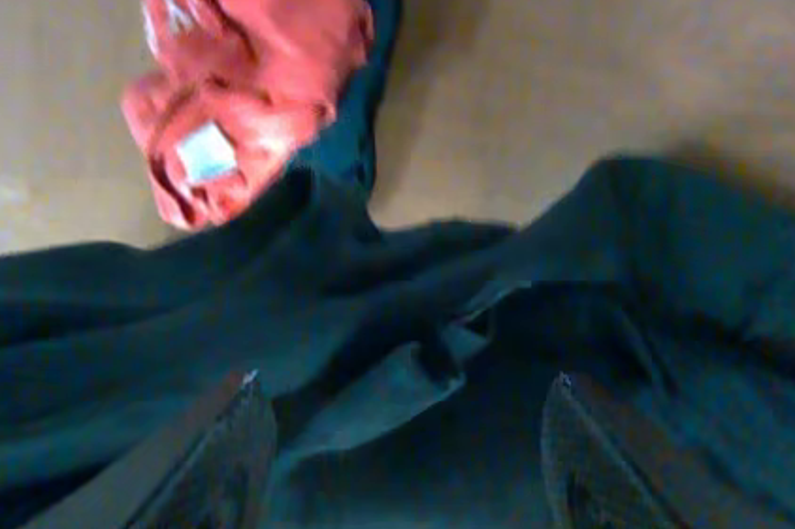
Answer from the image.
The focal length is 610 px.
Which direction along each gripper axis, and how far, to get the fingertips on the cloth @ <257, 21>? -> Left by 9.6 cm / up by 4.6 cm / forward by 33.8 cm
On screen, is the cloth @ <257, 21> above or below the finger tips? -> Above
